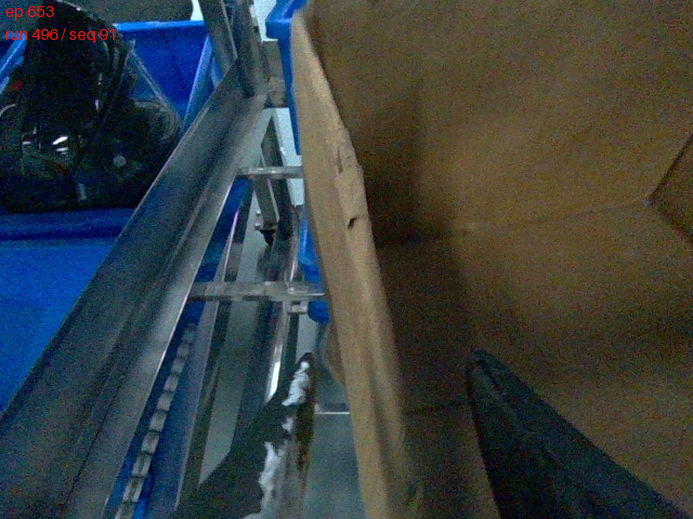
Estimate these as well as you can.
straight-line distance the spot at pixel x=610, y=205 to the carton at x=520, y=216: 85 mm
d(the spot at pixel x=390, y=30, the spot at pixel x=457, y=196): 157 mm
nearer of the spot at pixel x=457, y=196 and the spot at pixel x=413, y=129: the spot at pixel x=413, y=129
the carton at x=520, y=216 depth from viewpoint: 383 mm
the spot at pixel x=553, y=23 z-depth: 244 mm
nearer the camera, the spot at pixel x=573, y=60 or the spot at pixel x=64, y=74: the spot at pixel x=573, y=60
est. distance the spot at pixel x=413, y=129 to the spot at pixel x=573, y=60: 104 mm
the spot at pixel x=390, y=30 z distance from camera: 224 mm
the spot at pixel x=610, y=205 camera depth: 390 mm
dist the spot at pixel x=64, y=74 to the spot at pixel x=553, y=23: 561 mm
